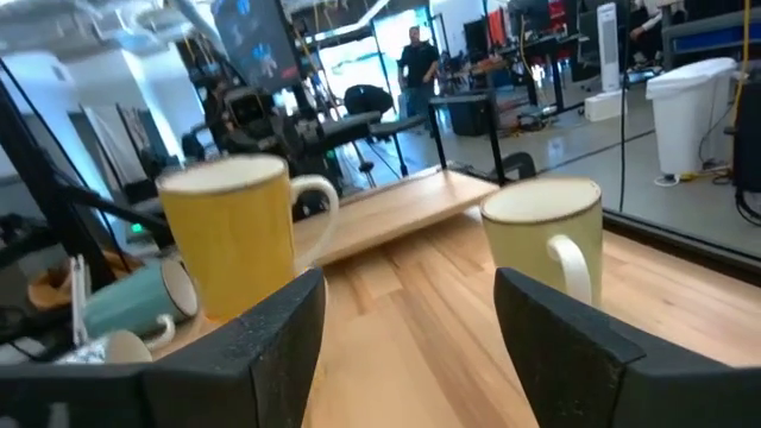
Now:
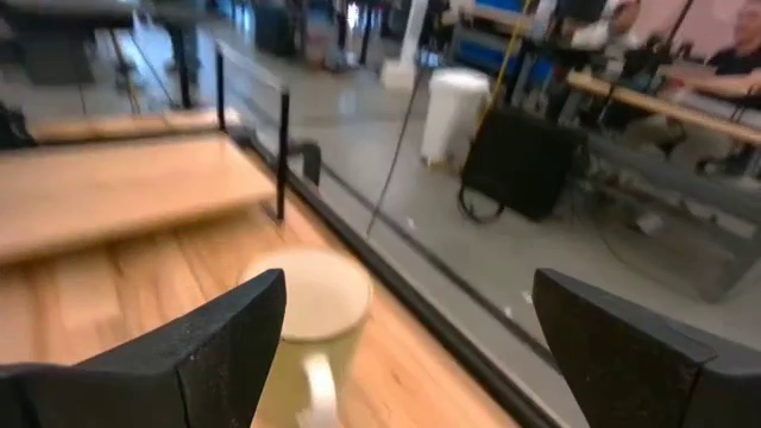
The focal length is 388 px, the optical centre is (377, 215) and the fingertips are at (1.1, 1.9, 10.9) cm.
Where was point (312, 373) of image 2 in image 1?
[557, 245]
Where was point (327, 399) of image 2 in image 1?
[577, 261]
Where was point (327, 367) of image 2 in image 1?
[572, 243]
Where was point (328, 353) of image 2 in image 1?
[569, 235]
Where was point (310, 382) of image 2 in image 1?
[558, 250]
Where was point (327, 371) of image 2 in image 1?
[572, 245]
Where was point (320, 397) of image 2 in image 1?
[570, 260]
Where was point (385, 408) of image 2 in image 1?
[658, 323]
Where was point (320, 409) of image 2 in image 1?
[572, 268]
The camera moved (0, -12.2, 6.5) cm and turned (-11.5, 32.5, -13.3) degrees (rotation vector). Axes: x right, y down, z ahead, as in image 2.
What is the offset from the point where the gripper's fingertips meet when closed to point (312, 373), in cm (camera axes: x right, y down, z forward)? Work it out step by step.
Same point in image 1: (557, 245)
Lens distortion: small
With the camera's turn undone = (557, 245) rotated by (11.5, -32.5, 13.3) degrees = (325, 179)
Shift in y = 179 − 373 = -194 px
Pixels from centre = 179 − 215 = -36 px
Depth = (focal length × move down − pixels from centre × move ahead) ÷ shift = (388 × (-12.2) − (-36) × 6.5) ÷ (-194) = (-4733.6 − (-234)) ÷ (-194) = -4499.6 ÷ (-194) = 23.2 cm
Right of the camera = (x − centre x) × depth ÷ focal length = (312 − 377) × 23.2 ÷ 388 = -3.9 cm
Down from the camera = (y − centre y) × depth ÷ focal length = (373 − 215) × 23.2 ÷ 388 = 9.4 cm
From the fingertips = (right, down, depth) − fingertips = (-3.9, 9.4, 23.2) − (1.1, 1.9, 10.9) = (-5.0, 7.5, 12.3) cm
Between the fingers? no
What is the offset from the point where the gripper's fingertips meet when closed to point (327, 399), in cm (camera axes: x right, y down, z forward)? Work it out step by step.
Same point in image 1: (577, 261)
Lens distortion: small
With the camera's turn undone = (577, 261) rotated by (11.5, -32.5, 13.3) degrees = (337, 196)
Shift in y = 196 − 399 = -203 px
Pixels from centre = 196 − 215 = -19 px
Depth = (focal length × move down − pixels from centre × move ahead) ÷ shift = (388 × (-12.2) − (-19) × 6.5) ÷ (-203) = (-4733.6 − (-123.5)) ÷ (-203) = -4610.1 ÷ (-203) = 22.7 cm
Right of the camera = (x − centre x) × depth ÷ focal length = (327 − 377) × 22.7 ÷ 388 = -2.9 cm
Down from the camera = (y − centre y) × depth ÷ focal length = (399 − 215) × 22.7 ÷ 388 = 10.8 cm
From the fingertips = (right, down, depth) − fingertips = (-2.9, 10.8, 22.7) − (1.1, 1.9, 10.9) = (-4.0, 8.9, 11.8) cm
Between the fingers? no
